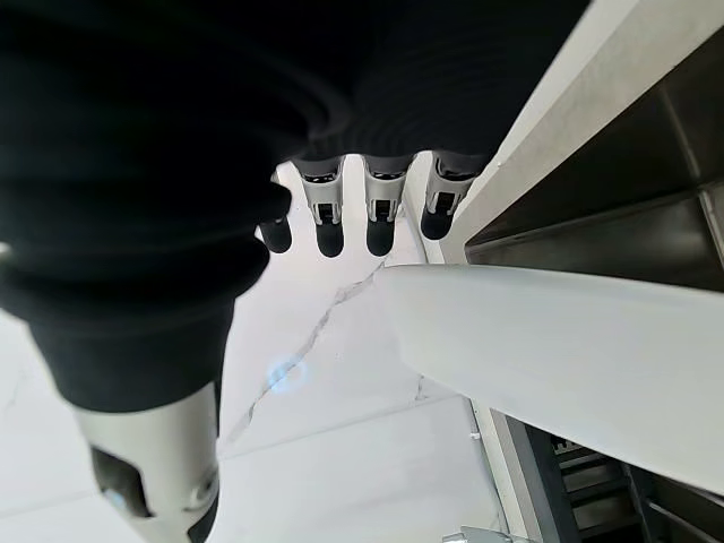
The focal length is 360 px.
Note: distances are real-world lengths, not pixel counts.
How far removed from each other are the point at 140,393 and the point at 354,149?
69mm

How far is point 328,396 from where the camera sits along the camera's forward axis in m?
0.484

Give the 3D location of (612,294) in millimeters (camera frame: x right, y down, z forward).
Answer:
(65, 1, 87)

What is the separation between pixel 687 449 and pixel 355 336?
405 millimetres

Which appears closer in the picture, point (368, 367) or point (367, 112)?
point (367, 112)

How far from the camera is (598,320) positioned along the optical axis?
0.294 feet

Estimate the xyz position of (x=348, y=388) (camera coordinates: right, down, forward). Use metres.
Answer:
(0.006, 0.134, 0.482)

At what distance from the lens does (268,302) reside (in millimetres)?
486

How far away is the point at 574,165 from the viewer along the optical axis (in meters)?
0.156

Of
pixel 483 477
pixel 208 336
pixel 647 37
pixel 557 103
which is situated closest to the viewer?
pixel 208 336

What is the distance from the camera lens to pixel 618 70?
0.104m

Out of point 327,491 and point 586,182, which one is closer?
point 586,182

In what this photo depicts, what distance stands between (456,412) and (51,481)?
0.547 metres

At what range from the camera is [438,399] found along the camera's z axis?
476 millimetres

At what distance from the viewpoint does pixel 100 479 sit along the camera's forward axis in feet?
0.246

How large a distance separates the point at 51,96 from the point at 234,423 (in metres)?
0.513

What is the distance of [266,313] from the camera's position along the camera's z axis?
487 millimetres

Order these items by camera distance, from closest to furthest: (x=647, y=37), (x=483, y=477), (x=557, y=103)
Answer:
(x=647, y=37)
(x=557, y=103)
(x=483, y=477)

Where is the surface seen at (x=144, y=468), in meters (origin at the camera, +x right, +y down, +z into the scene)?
(-0.040, 0.036, 0.072)

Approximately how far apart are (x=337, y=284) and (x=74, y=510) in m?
0.456

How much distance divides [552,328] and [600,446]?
0.116 ft

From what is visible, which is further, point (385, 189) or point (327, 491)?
point (327, 491)

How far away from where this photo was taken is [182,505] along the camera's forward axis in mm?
83
